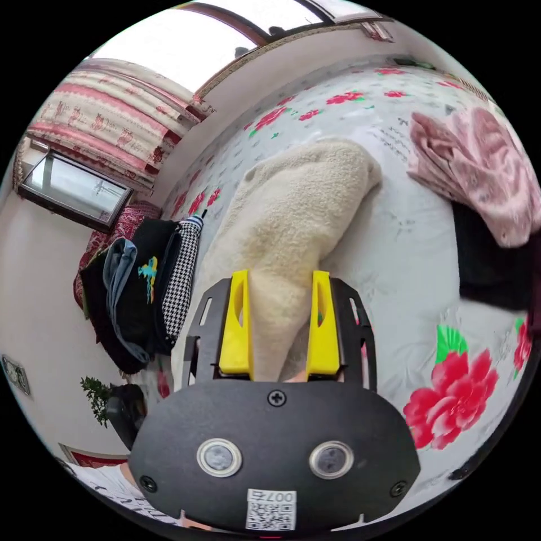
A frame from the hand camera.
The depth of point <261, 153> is 45.5 centimetres.
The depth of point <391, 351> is 14.2 centimetres.
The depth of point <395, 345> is 14.2 centimetres.
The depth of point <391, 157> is 19.2 centimetres.
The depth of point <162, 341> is 35.6 centimetres.
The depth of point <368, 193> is 21.0 centimetres.
